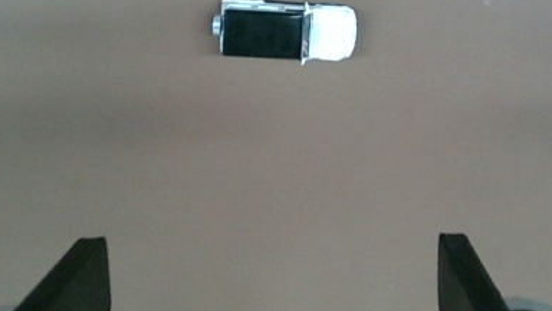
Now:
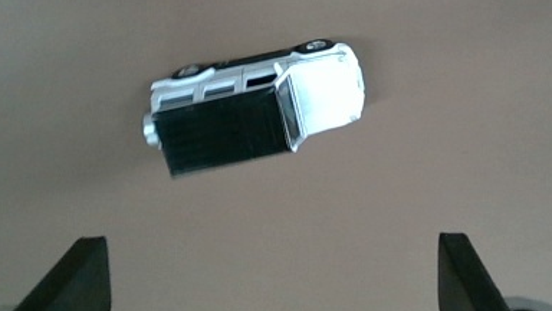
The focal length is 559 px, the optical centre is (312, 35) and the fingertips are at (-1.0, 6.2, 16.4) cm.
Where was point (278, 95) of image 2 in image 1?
[303, 21]
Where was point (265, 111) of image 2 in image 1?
[293, 28]
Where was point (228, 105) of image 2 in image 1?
[272, 17]
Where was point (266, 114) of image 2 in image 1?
[293, 31]
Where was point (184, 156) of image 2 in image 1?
[235, 43]
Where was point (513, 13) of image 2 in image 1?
[463, 21]
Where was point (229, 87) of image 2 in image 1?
[274, 9]
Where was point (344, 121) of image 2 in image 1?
[337, 58]
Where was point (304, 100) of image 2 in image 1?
[316, 33]
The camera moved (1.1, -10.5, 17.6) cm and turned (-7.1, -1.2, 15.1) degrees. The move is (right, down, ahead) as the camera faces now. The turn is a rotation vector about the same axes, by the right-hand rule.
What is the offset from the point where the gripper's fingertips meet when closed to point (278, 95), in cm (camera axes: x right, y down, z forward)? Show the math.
Match in image 1: (303, 21)
Lens distortion: small
Corrected for the turn = (303, 21) rotated by (7.1, 1.2, -15.1) degrees = (302, -47)
Disparity in y = -47 - 95 = -142 px
Pixels from centre = -47 - 35 = -82 px
Depth = (focal length * move down - pixels from centre * move ahead) / disparity = (559 * (-10.5) - (-82) * 17.6) / (-142) = (-5869.5 - (-1443.2)) / (-142) = -4426.3 / (-142) = 31.2 cm
Right of the camera = (x - centre x) * depth / focal length = (278 - 312) * 31.2 / 559 = -1.9 cm
Down from the camera = (y - centre y) * depth / focal length = (95 - 35) * 31.2 / 559 = 3.3 cm
From the fingertips = (right, down, depth) - fingertips = (-1.9, 3.3, 31.2) - (-1.0, 6.2, 16.4) = (-0.9, -2.9, 14.8) cm
Would closing now pinch that exact spot? no
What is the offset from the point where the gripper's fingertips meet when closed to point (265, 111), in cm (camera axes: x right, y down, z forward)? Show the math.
Match in image 1: (293, 28)
Lens distortion: small
Corrected for the turn = (293, 28) rotated by (7.1, 1.2, -15.1) degrees = (294, -37)
Disparity in y = -37 - 111 = -148 px
Pixels from centre = -37 - 35 = -72 px
Depth = (focal length * move down - pixels from centre * move ahead) / disparity = (559 * (-10.5) - (-72) * 17.6) / (-148) = (-5869.5 - (-1267.2)) / (-148) = -4602.3 / (-148) = 31.1 cm
Right of the camera = (x - centre x) * depth / focal length = (265 - 312) * 31.1 / 559 = -2.6 cm
Down from the camera = (y - centre y) * depth / focal length = (111 - 35) * 31.1 / 559 = 4.2 cm
From the fingertips = (right, down, depth) - fingertips = (-2.6, 4.2, 31.1) - (-1.0, 6.2, 16.4) = (-1.6, -2.0, 14.7) cm
Would closing now pinch that exact spot? no
